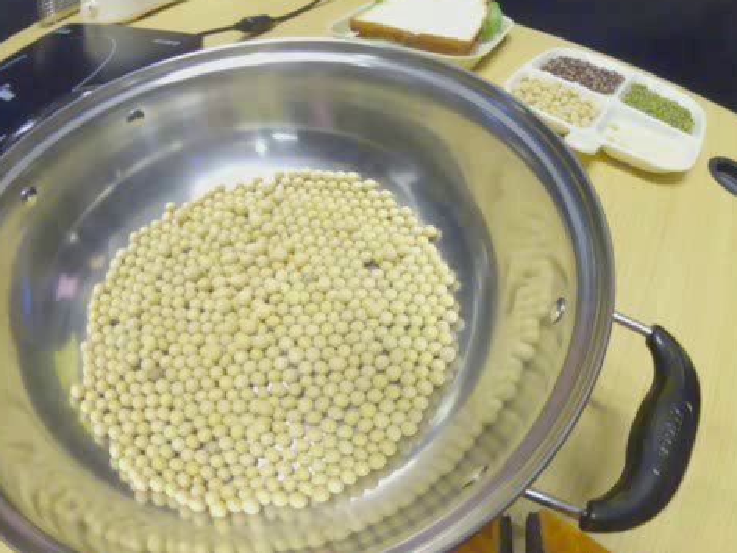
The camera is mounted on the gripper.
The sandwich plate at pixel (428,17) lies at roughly 0.397 metres from the camera.
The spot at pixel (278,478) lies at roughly 0.181 metres from the camera.
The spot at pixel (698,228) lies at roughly 0.285 metres from the camera.
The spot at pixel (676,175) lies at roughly 0.323 metres from the camera.
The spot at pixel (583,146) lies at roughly 0.303 metres from the camera.
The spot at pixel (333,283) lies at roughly 0.239 metres from the camera.
